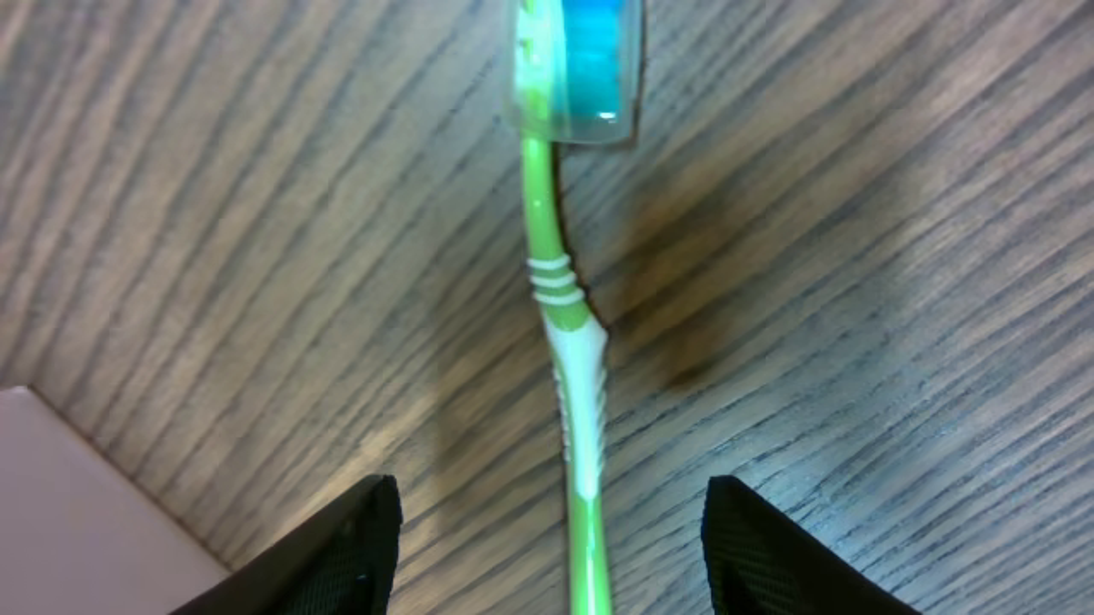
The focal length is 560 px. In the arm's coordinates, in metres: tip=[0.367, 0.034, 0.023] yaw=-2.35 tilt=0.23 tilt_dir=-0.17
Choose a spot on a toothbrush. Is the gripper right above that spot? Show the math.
Toothbrush: pixel (564, 342)
Spot straight below the gripper: (559, 431)
Gap right in the picture ~ 0.001 m
Gap up in the picture ~ 0.021 m
Picture right, in the arm's axes = (cos(yaw), sin(yaw)) = (cos(-2.35), sin(-2.35)) = (-0.703, -0.711)
Picture up, in the arm's axes = (-sin(yaw), cos(yaw)) = (0.711, -0.703)
Move = gap right * picture right + gap up * picture up = 0.001 * (-0.703, -0.711) + 0.021 * (0.711, -0.703) = (0.014, -0.015) m
Target = tip + move = (0.367, 0.034) + (0.014, -0.015) = (0.381, 0.019) m
Length of the move = sqrt(0.014**2 + (-0.015)**2) = 0.021 m
Lined up (within 0.02 m)? 0.021 >= 0.02, so no
